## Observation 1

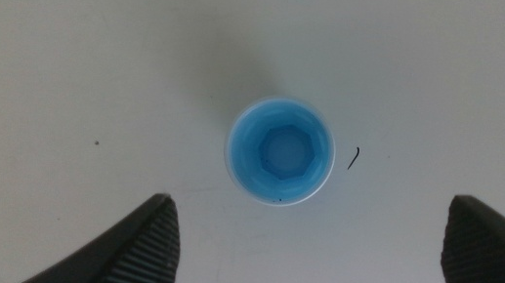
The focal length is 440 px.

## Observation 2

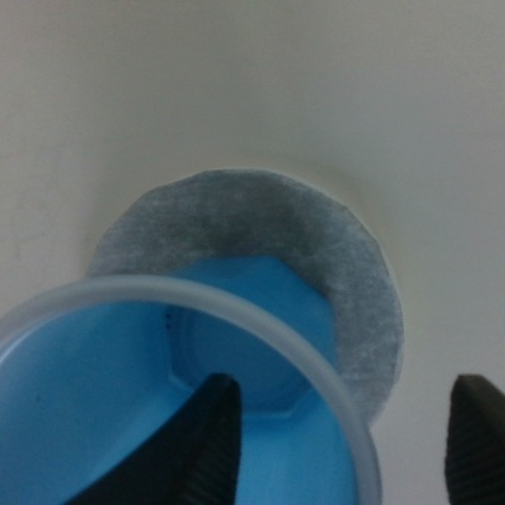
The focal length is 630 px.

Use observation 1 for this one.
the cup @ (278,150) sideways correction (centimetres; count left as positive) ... 1.6
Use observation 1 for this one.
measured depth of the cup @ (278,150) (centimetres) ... 37.0
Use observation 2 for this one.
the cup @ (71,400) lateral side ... left
